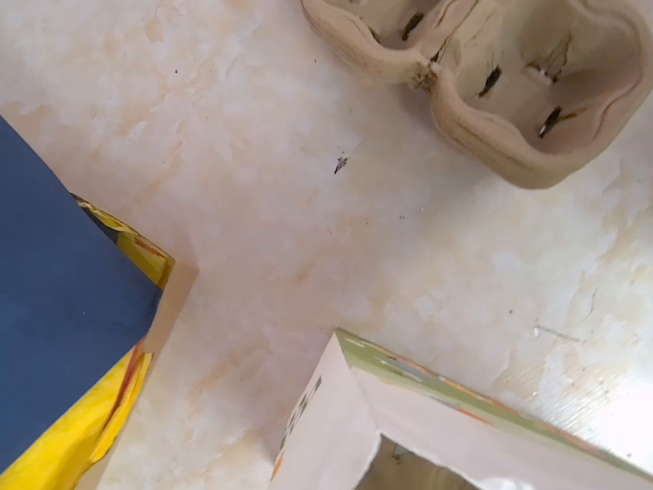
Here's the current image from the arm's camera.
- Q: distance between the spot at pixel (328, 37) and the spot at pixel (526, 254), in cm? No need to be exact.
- Estimated: 20 cm.
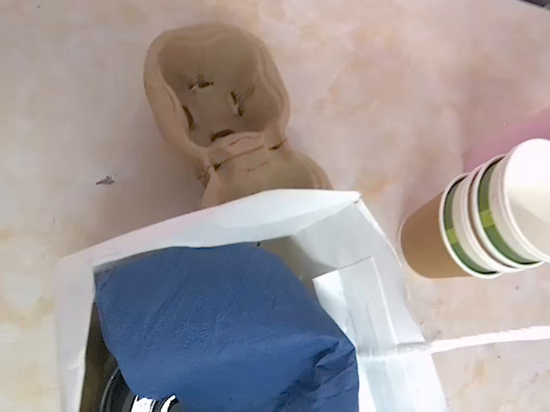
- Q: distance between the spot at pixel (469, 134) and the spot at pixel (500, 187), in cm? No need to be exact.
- Estimated: 24 cm.
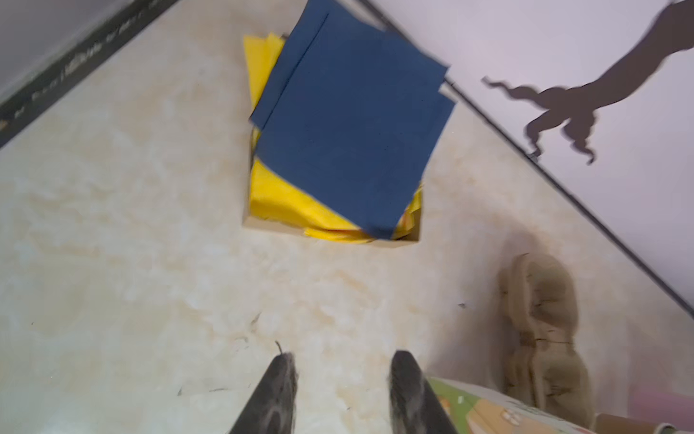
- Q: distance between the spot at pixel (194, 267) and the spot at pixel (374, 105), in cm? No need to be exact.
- Estimated: 27 cm.
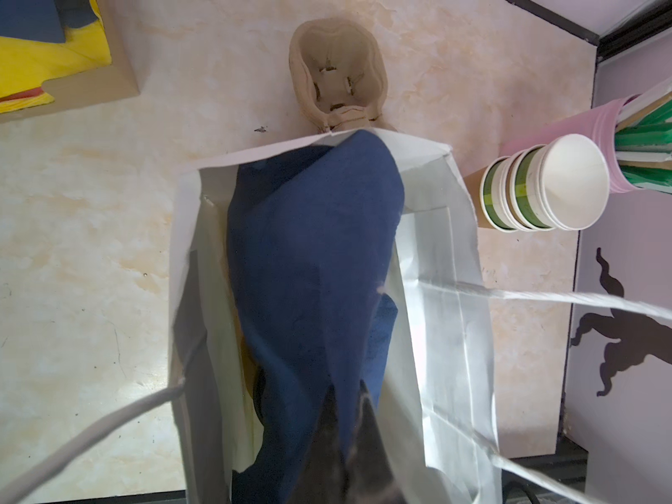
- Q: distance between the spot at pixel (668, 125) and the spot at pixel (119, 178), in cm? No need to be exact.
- Estimated: 57 cm.
